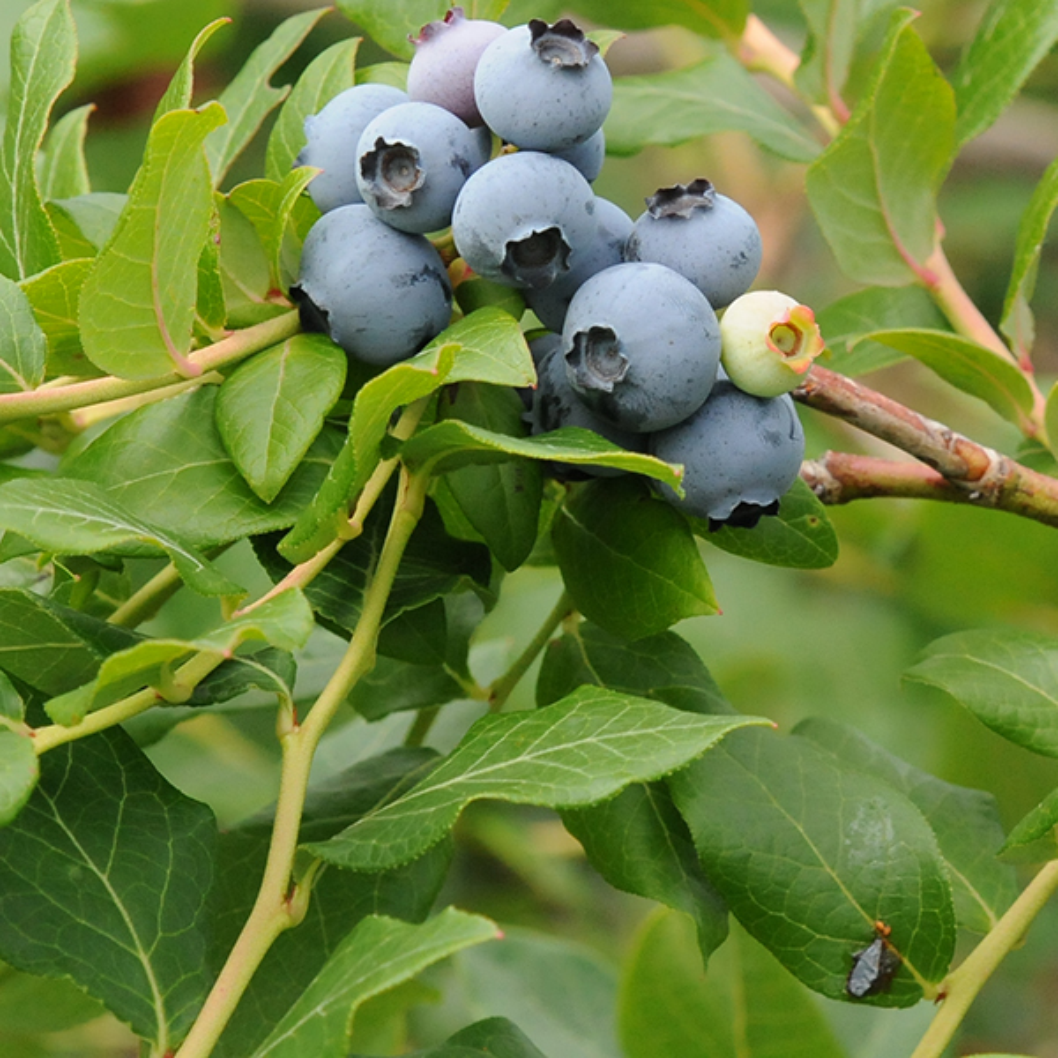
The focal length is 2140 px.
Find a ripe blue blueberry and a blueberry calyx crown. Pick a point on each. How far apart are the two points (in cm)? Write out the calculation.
Ripe blue blueberry: at (640, 346), depth ≈ 20.4 cm
Blueberry calyx crown: at (683, 200), depth ≈ 21.4 cm
Offset in the image plane ≈ 1.6 cm
Depth offset = 21.4 - 20.4 = 1.0 cm
Total distance = sqrt(offset in the image plane^2 + depth offset^2) = sqrt(1.6^2 + 1.0^2) = 1.9 cm
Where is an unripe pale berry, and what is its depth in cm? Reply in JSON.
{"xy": [767, 342], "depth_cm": 21.0}
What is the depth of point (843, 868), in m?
0.235
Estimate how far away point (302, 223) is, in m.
0.225
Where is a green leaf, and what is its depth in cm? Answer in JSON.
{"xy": [533, 769], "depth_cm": 20.3}
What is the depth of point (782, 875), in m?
0.230
